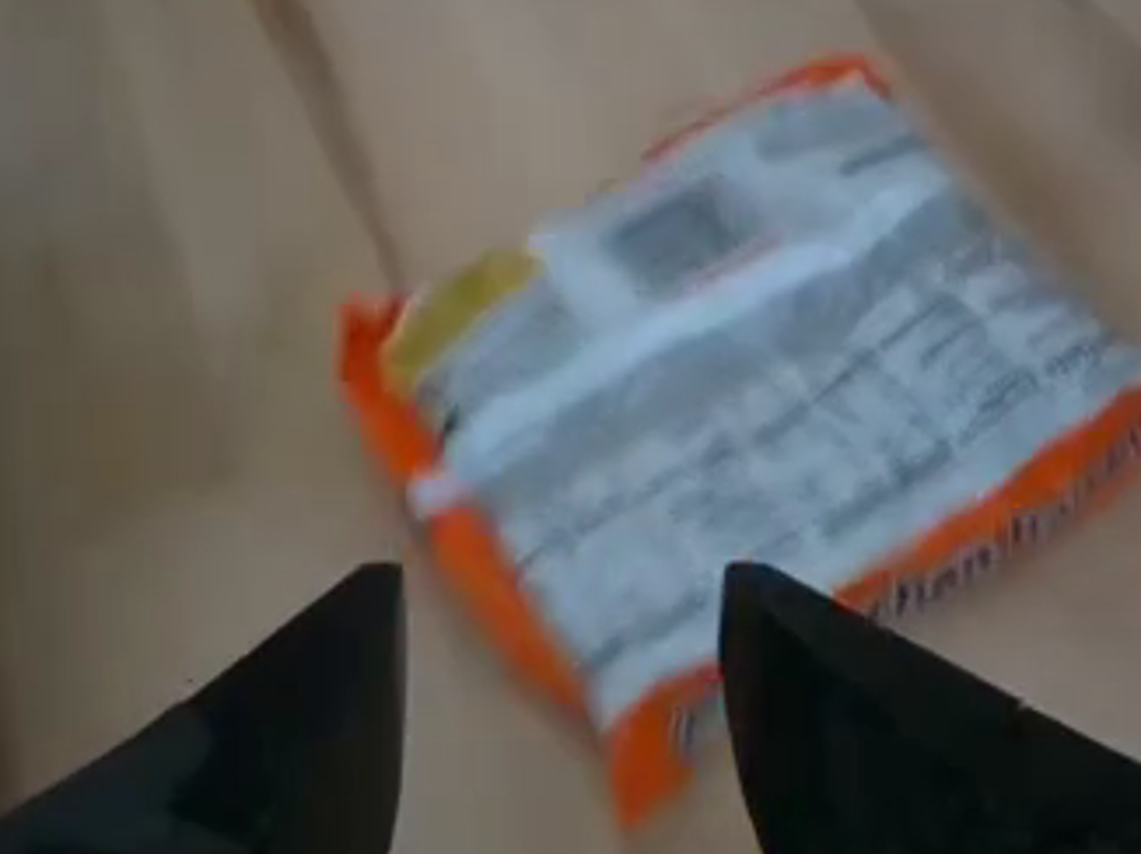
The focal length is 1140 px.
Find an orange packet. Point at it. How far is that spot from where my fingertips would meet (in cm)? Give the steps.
Where the fingertips would meet: pixel (586, 625), depth ≈ 11.0 cm
Orange packet: pixel (789, 386), depth ≈ 20.3 cm
Ahead = object depth − fingertip depth = 20.3 − 11.0 = 9.3 cm
Right of the fingertips ≈ 4.5 cm
Down from the fingertips ≈ -2.6 cm
Straight-line distance = √(ahead² + right² + down²) = √(9.3² + 4.5² + (-2.6)²) = 10.7 cm
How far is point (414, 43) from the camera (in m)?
0.303
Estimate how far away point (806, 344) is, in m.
0.205
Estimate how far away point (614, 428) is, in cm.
20.6
